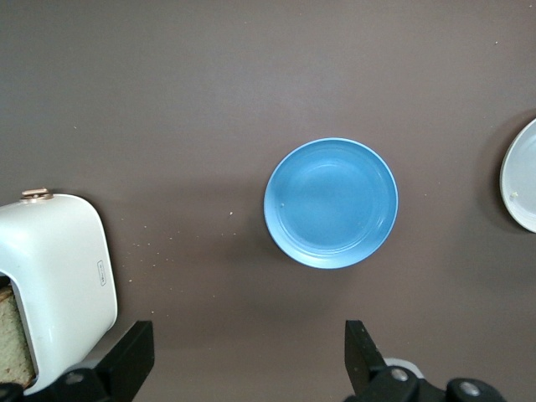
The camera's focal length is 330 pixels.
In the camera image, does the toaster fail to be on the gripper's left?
no
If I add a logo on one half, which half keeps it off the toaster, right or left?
right
